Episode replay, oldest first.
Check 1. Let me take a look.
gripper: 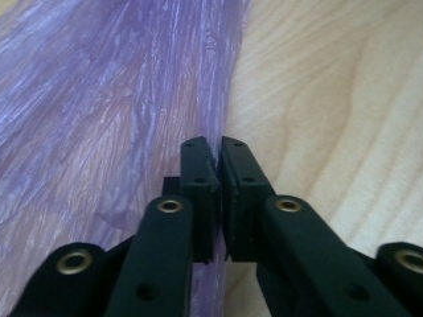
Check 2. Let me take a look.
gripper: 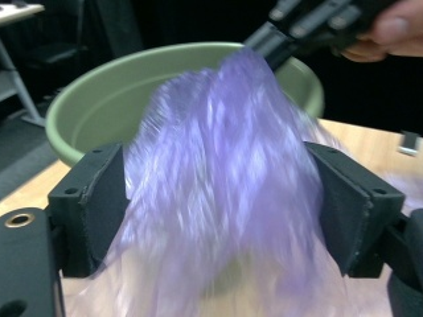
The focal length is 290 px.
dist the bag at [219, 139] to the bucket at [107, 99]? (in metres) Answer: 0.230 metres
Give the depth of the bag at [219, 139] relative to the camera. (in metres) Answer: 0.100 metres
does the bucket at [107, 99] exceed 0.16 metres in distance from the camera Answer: yes
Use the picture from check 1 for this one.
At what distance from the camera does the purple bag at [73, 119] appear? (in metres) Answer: 0.109 metres
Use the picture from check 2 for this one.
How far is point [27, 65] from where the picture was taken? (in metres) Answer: 1.812 metres
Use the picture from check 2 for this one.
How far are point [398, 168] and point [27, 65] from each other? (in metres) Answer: 2.135 metres
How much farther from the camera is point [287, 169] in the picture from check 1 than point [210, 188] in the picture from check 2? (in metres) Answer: 0.021 metres
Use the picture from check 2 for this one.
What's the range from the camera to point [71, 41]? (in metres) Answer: 2.021 metres
